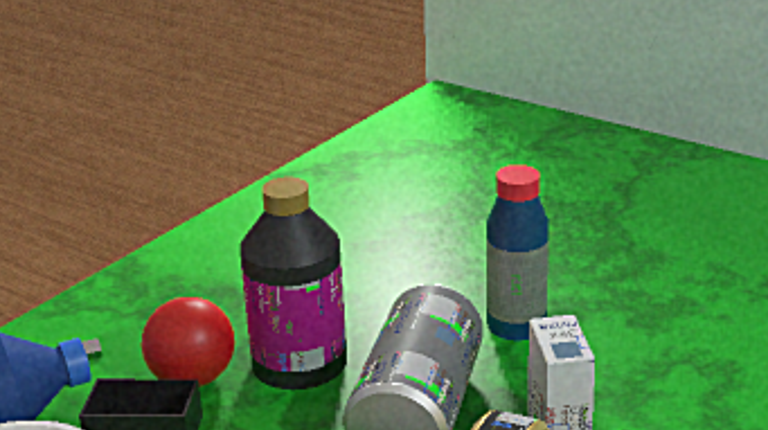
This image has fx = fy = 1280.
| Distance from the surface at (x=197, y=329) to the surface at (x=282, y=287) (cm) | 6.4 |
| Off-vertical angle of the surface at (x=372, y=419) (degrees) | 0 |
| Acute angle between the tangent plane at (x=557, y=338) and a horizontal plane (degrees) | 0 |
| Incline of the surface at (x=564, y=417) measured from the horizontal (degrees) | 90 |
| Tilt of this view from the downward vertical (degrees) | 62 |
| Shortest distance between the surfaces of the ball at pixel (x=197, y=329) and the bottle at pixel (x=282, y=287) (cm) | 0.9 |
